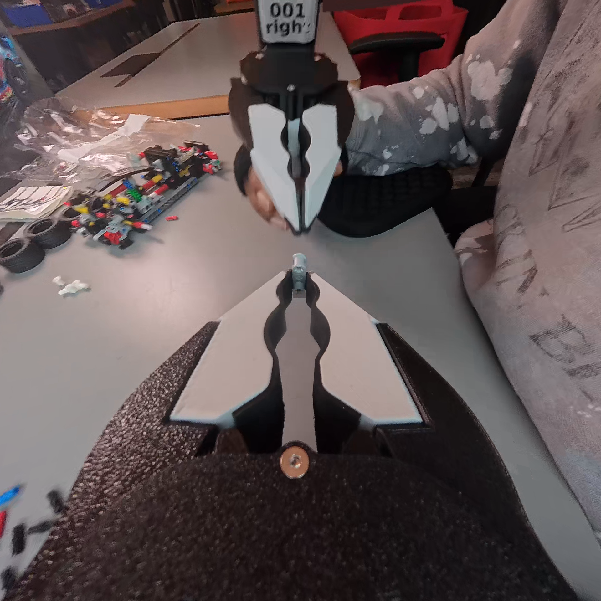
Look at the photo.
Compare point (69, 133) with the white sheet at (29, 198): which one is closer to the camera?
The white sheet at (29, 198).
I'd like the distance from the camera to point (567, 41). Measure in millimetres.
Approx. 174 millimetres.
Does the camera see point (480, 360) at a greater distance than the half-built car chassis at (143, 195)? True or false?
False.
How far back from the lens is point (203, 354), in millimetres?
Approx. 82 millimetres.
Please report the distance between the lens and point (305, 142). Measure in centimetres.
Approx. 18.0 centimetres.
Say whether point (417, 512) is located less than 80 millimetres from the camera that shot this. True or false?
True.
